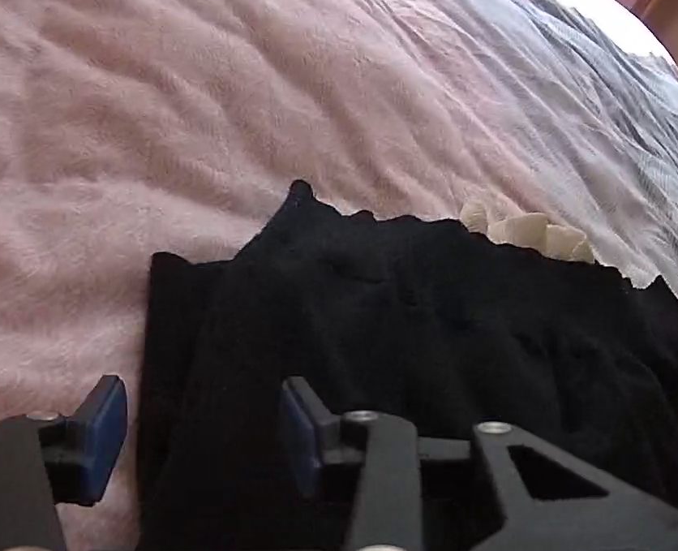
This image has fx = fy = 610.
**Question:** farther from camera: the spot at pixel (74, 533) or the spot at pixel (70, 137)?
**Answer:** The spot at pixel (70, 137)

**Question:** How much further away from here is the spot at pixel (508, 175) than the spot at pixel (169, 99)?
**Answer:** 15.5cm

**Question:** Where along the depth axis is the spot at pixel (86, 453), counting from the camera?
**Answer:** 9.3cm

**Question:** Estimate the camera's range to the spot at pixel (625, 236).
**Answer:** 53.4cm

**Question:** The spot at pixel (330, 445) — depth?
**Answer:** 10.3cm

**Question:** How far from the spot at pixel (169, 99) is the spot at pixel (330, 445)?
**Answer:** 24.5cm

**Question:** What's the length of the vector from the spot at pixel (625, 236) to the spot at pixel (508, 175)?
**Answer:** 16.9cm

